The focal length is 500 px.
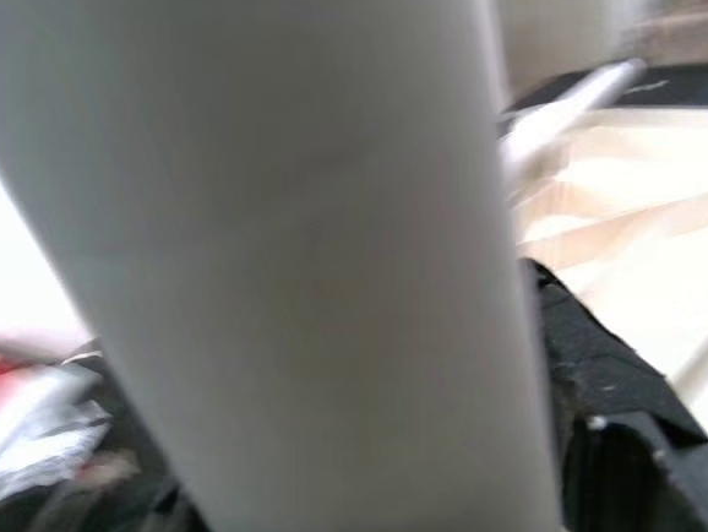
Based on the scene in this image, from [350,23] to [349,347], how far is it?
31 mm

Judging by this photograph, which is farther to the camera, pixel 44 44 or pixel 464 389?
pixel 464 389

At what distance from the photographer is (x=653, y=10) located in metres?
0.86

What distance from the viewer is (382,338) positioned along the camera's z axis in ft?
0.17

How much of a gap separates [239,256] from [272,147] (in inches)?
0.43

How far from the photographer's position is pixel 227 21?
40mm

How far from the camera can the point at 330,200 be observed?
0.05 m

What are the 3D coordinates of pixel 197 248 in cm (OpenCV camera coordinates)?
(-1.5, -0.2, 4.7)

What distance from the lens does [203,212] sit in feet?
0.15

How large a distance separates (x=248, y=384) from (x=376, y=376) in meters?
0.01

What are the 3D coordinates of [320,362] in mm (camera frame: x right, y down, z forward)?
(-4, 10, 53)

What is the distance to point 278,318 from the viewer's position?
0.165ft

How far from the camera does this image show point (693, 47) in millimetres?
831

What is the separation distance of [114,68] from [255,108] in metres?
0.01

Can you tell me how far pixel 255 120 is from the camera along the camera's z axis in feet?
0.14

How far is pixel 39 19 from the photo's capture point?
0.04 metres

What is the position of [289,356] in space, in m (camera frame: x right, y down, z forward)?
(-0.007, 0.009, 0.052)
